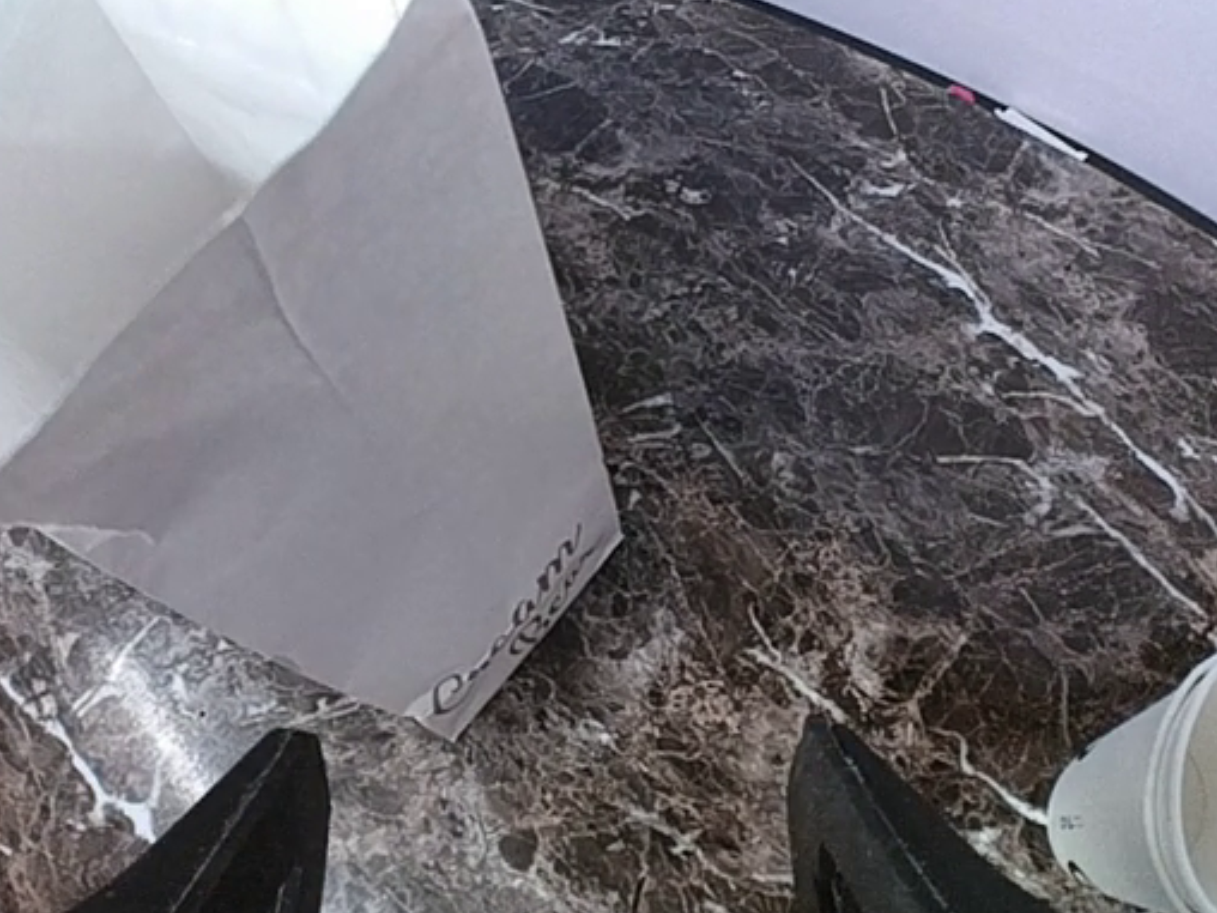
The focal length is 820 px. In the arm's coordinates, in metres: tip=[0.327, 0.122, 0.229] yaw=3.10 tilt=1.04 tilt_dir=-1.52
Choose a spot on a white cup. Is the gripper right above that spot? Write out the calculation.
White cup: at (1203, 811)
Spot straight below the gripper: (651, 819)
Offset right in the image ≈ 0.146 m
Offset up in the image ≈ -0.026 m
Image right, in the arm's axes = (cos(yaw), sin(yaw)) = (cos(3.10), sin(3.10)) = (-0.999, 0.042)
Image up, in the arm's axes = (-sin(yaw), cos(yaw)) = (-0.042, -0.999)
Move = offset right × image right + offset up × image up = 0.146 × (-0.999, 0.042) + (-0.026) × (-0.042, -0.999) = (-0.145, 0.032) m
Target = tip + move = (0.327, 0.122) + (-0.145, 0.032) = (0.182, 0.154) m
Distance to move = √((-0.145)² + 0.032²) = 0.148 m
Lined up (within 0.02 m)? 0.148 ≥ 0.02, so no
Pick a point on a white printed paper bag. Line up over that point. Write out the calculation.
White printed paper bag: at (315, 212)
Spot straight below the gripper: (651, 819)
Offset right in the image ≈ -0.033 m
Offset up in the image ≈ 0.075 m
Image right, in the arm's axes = (cos(yaw), sin(yaw)) = (cos(3.10), sin(3.10)) = (-0.999, 0.042)
Image up, in the arm's axes = (-sin(yaw), cos(yaw)) = (-0.042, -0.999)
Move = offset right × image right + offset up × image up = -0.033 × (-0.999, 0.042) + 0.075 × (-0.042, -0.999) = (0.030, -0.076) m
Target = tip + move = (0.327, 0.122) + (0.030, -0.076) = (0.357, 0.046) m
Distance to move = √(0.030² + (-0.076)²) = 0.082 m
Lined up before the move (within 0.02 m)? 0.082 ≥ 0.02, so no
